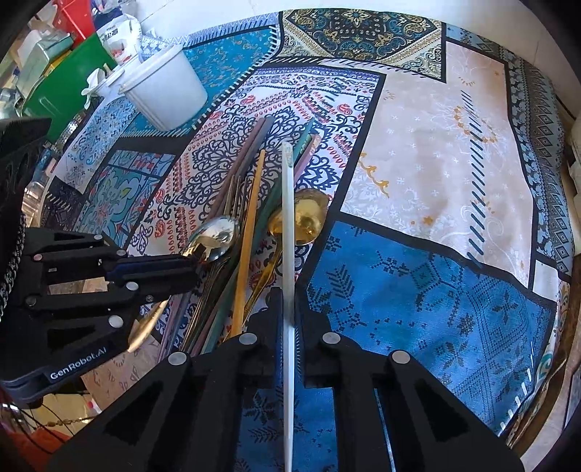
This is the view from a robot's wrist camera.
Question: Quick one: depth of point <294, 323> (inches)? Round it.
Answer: 4 inches

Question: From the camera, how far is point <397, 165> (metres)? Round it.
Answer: 0.14 metres

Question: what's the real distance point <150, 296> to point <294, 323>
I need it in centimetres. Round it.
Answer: 8 centimetres

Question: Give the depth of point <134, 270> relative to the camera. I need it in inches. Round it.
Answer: 4 inches

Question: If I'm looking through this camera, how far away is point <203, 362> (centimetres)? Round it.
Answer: 7 centimetres

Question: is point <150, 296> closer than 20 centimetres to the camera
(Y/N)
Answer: Y

